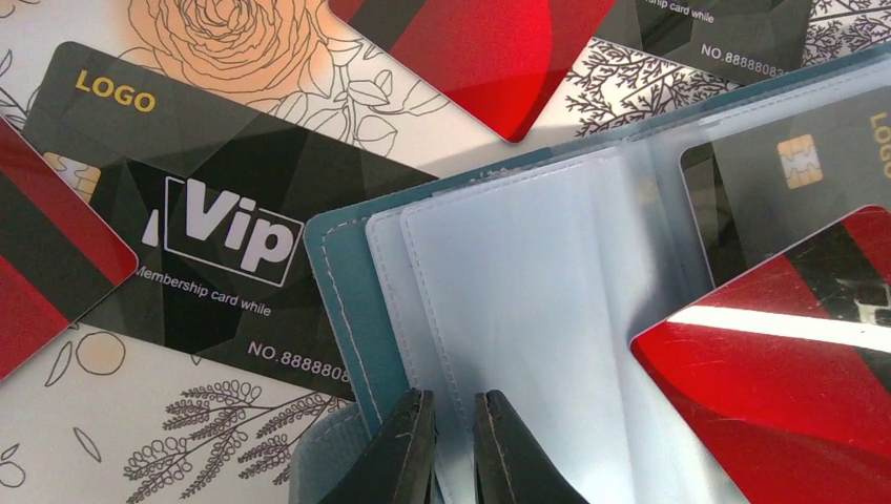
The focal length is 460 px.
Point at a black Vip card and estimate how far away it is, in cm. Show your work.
Location: (211, 175)
Endpoints: (158, 343), (244, 107)
Span in pixels = sqrt((244 - 158)**2 + (343 - 107)**2) = 251 px
Real span ~ 5.3 cm
Distance from the camera = focal length * real span / span in pixels = 460 * 5.3 / 251 = 9.7 cm
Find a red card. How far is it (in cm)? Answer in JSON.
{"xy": [66, 257], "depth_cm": 9.1}
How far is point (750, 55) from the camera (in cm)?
11.9
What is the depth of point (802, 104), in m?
0.106
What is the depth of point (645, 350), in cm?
9.9
